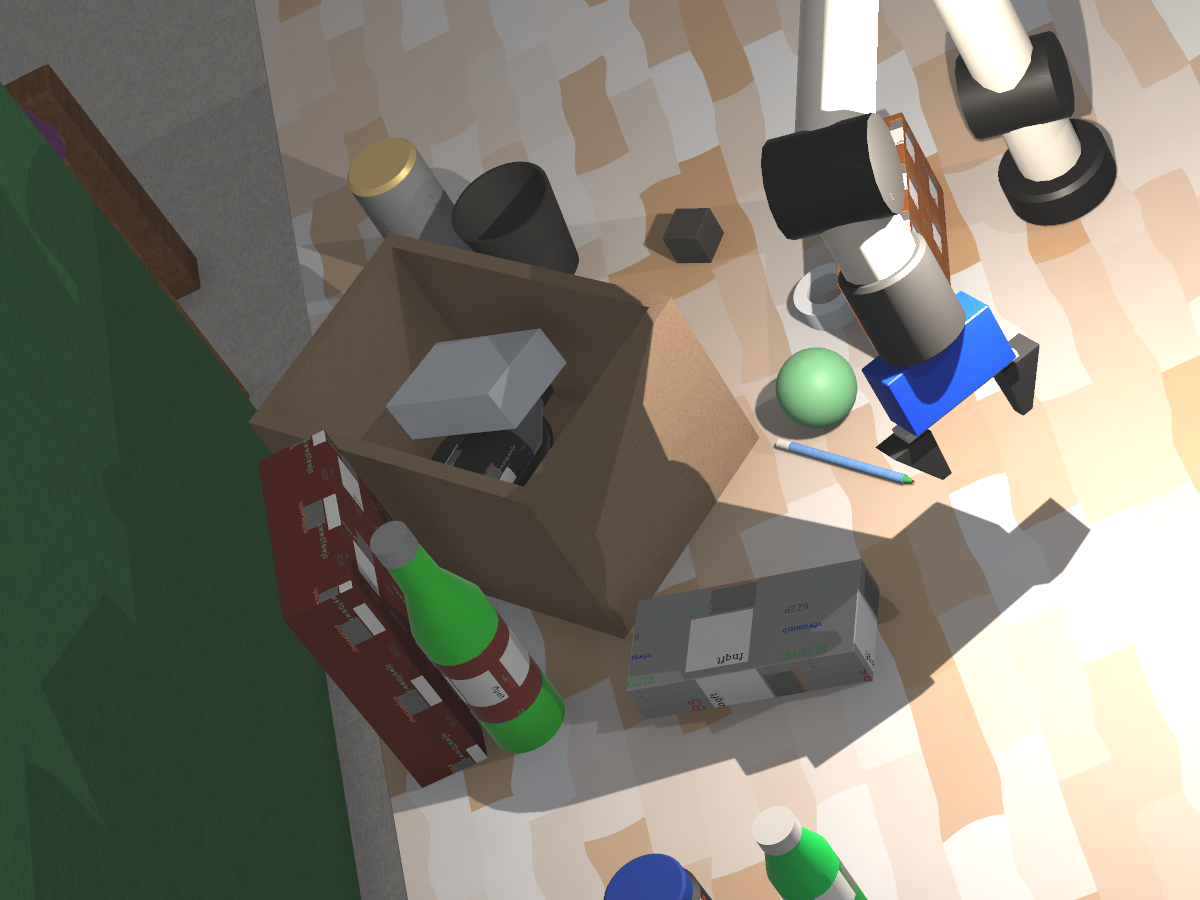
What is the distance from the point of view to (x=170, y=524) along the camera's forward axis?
3.494 meters

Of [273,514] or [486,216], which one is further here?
[486,216]

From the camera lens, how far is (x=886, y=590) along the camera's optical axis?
2.490 metres

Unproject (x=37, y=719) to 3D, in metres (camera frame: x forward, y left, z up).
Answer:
(2.917, 0.483, -0.231)

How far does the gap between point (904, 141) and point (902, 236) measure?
0.460 m

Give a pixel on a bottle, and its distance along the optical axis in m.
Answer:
(801, 860), 2.213 m

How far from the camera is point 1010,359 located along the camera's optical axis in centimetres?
227.2

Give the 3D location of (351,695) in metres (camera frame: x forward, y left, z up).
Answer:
(2.481, 0.181, -0.179)

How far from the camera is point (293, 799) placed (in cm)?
347.8

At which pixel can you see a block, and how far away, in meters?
(693, 235), 2.777 meters

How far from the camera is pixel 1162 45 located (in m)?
2.729

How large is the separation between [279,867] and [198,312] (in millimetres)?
1128

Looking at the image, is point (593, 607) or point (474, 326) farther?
point (474, 326)

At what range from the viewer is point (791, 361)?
2.594m

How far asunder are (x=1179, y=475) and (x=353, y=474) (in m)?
0.611

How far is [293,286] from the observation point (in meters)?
4.240

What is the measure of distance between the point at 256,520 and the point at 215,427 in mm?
114

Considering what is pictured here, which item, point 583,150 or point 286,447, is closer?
point 286,447

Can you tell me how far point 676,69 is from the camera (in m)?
2.975
